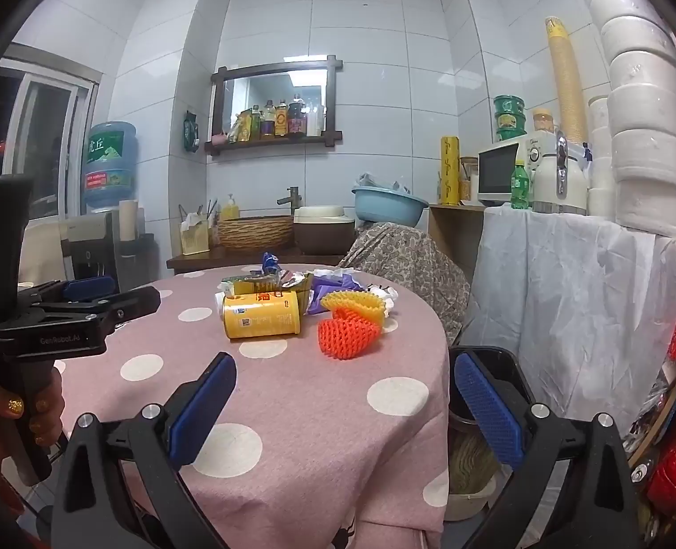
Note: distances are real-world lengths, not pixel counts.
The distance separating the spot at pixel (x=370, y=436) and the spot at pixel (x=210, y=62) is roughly 1879 millimeters.
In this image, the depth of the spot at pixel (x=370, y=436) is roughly 217 millimeters.
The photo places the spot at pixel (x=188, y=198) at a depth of 1221 millimeters.
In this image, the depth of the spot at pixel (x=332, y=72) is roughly 1223 millimeters.
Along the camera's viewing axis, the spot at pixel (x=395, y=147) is 1378 millimeters out.
